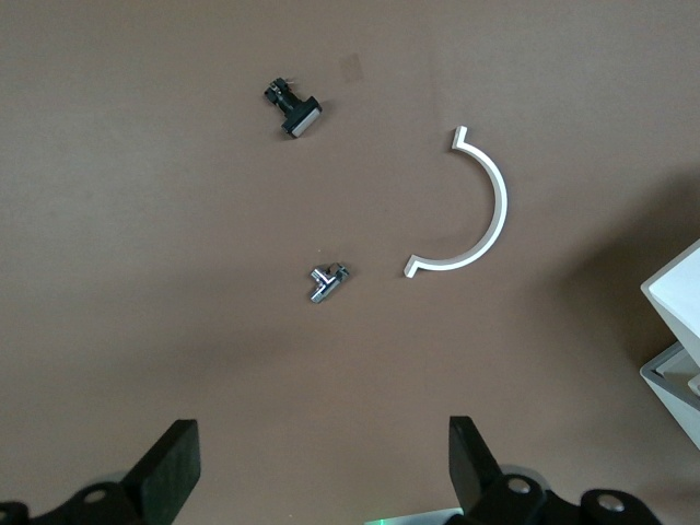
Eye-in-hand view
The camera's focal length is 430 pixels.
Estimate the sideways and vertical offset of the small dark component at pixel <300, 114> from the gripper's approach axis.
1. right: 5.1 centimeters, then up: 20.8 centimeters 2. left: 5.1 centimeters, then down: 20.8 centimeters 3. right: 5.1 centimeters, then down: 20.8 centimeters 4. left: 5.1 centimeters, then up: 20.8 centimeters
4. left: 5.1 centimeters, then up: 20.8 centimeters
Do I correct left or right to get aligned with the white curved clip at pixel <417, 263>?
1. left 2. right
2. right
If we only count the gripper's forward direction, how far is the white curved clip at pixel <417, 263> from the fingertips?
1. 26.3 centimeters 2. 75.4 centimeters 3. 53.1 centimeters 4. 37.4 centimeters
4. 37.4 centimeters
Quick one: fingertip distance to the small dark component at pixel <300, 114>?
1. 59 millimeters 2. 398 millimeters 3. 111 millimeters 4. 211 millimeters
2. 398 millimeters
